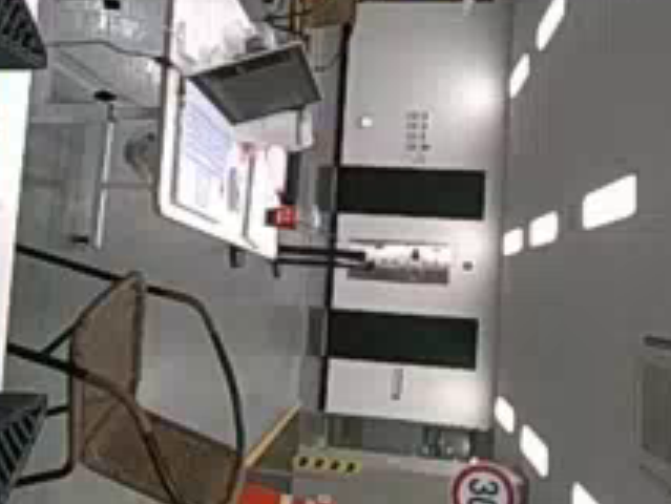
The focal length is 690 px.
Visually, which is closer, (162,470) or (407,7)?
(162,470)

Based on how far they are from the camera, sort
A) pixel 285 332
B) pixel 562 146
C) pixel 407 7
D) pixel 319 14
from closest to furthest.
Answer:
pixel 319 14, pixel 562 146, pixel 285 332, pixel 407 7

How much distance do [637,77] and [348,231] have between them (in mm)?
5291

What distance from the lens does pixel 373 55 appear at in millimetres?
9242

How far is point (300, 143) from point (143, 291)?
59.6cm

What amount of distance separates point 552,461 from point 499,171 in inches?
161.88

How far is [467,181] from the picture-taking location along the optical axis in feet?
31.23

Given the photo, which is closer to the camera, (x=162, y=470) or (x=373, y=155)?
(x=162, y=470)

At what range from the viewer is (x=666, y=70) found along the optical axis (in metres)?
4.42

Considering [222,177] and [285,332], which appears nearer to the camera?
[222,177]

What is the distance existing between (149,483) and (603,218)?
4670 millimetres

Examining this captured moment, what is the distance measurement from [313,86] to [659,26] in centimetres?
387.8

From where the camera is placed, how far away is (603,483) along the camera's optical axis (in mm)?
5236

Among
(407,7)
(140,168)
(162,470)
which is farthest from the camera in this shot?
(407,7)

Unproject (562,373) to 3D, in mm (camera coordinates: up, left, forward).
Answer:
(-1123, -2092, 6574)

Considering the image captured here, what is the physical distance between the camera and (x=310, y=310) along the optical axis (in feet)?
31.54

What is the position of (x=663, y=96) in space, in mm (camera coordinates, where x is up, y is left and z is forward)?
(993, -2063, 4442)

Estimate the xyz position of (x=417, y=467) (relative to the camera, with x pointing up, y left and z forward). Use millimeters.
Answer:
(-2480, -922, 8055)

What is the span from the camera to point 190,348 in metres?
4.23

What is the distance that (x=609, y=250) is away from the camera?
210.72 inches

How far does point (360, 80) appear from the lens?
9301 mm

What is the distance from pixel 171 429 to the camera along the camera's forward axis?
6.217 ft

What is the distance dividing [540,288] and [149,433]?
674.5cm
